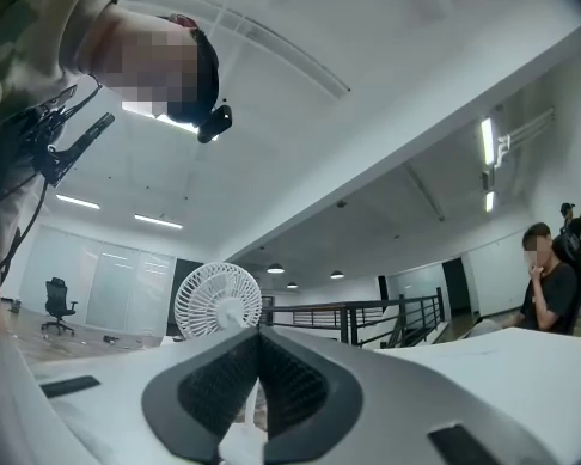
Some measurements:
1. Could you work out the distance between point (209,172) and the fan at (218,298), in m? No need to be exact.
Just about 3.86 m.
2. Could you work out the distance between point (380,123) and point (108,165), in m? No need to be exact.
Just about 5.10 m.
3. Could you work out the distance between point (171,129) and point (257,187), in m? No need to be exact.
Just about 1.95 m.
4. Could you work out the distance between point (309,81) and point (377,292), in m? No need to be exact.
Just about 6.91 m.
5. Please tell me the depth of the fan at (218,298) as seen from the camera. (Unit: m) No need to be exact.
Around 0.24 m.
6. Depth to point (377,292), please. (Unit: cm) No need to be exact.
Point (377,292) sits about 654 cm away.
